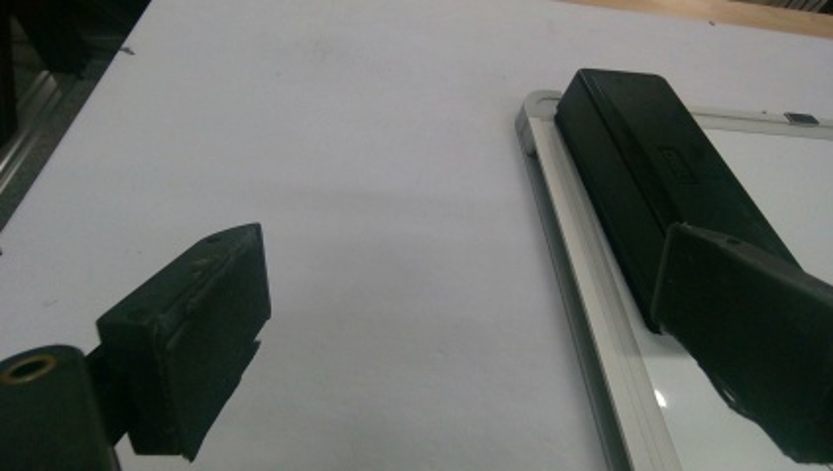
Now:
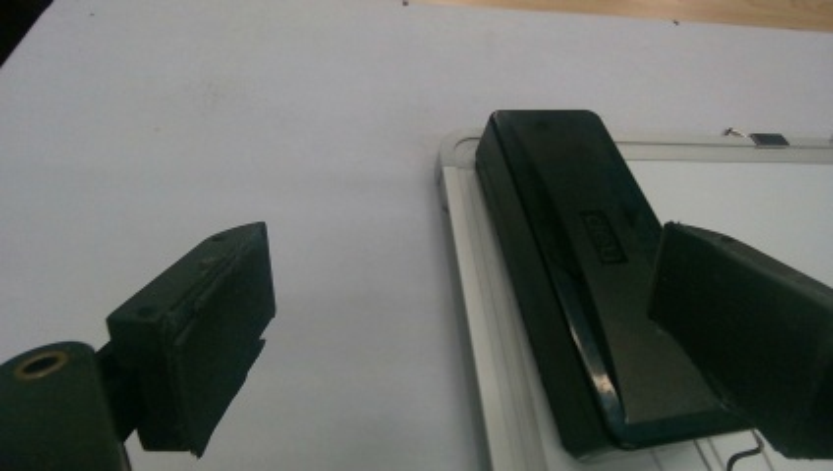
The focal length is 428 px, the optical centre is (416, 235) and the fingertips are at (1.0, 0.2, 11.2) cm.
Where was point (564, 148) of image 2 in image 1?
[640, 100]
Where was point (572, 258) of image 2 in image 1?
[655, 178]
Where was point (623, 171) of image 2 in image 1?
[691, 122]
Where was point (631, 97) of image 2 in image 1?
[678, 79]
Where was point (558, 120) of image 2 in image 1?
[634, 80]
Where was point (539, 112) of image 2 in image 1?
[616, 73]
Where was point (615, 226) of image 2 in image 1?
[688, 159]
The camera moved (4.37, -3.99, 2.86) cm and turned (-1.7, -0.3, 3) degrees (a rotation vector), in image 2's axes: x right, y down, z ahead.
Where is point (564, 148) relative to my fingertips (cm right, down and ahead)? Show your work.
In image 1: (640, 100)
Lens distortion: small
Corrected for the turn = (640, 100) rotated by (1.7, 0.3, -3) degrees = (637, 74)
Parallax in y = 74 - 148 = -74 px
Pixels from centre = 74 - 235 = -161 px
Depth = (focal length * move down - pixels from centre * move ahead) / parallax = (428 * (-3.99) - (-161) * 2.86) / (-74) = (-1707.72 - (-460.46)) / (-74) = -1247.26 / (-74) = 16.9 cm
Right of the camera = (x - centre x) * depth / focal length = (564 - 416) * 16.9 / 428 = 5.8 cm
Down from the camera = (y - centre y) * depth / focal length = (148 - 235) * 16.9 / 428 = -3.4 cm
Offset = (right, down, depth) - fingertips = (5.8, -3.4, 16.9) - (1.0, 0.2, 11.2) = (4.8, -3.6, 5.7) cm
Between the fingers? no
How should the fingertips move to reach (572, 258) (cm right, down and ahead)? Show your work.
In image 1: (655, 178)
Lens distortion: small
Corrected for the turn = (655, 178) rotated by (1.7, 0.3, -3) degrees = (655, 152)
Parallax in y = 152 - 258 = -106 px
Pixels from centre = 152 - 235 = -83 px
Depth = (focal length * move down - pixels from centre * move ahead) / parallax = (428 * (-3.99) - (-83) * 2.86) / (-106) = (-1707.72 - (-237.38)) / (-106) = -1470.34 / (-106) = 13.9 cm
Right of the camera = (x - centre x) * depth / focal length = (572 - 416) * 13.9 / 428 = 5.1 cm
Down from the camera = (y - centre y) * depth / focal length = (258 - 235) * 13.9 / 428 = 0.7 cm
Offset = (right, down, depth) - fingertips = (5.1, 0.7, 13.9) - (1.0, 0.2, 11.2) = (4.1, 0.5, 2.7) cm
Between the fingers? no
